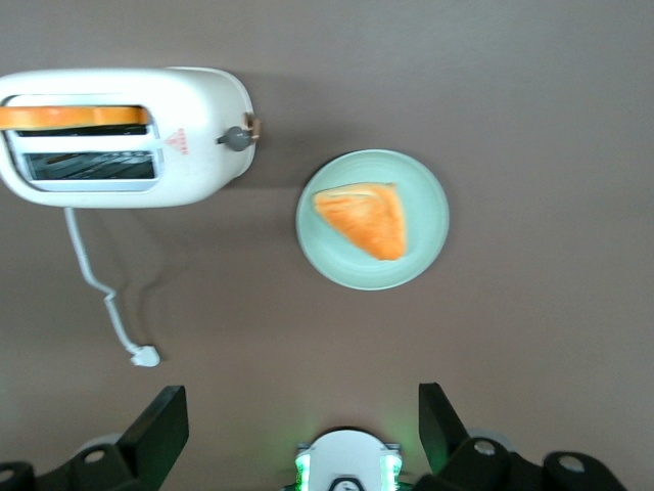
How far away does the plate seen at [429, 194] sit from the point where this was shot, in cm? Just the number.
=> 52.3
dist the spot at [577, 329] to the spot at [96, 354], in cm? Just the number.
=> 78.6
